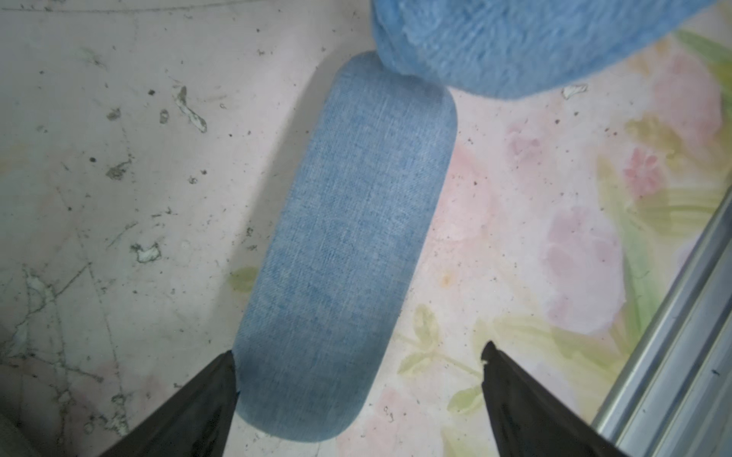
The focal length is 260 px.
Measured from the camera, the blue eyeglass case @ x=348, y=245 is 10.1 cm away.
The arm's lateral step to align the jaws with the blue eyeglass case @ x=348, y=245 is 0.5 cm to the left.
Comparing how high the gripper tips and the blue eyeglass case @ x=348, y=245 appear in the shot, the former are lower.
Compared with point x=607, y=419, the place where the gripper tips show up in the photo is higher.
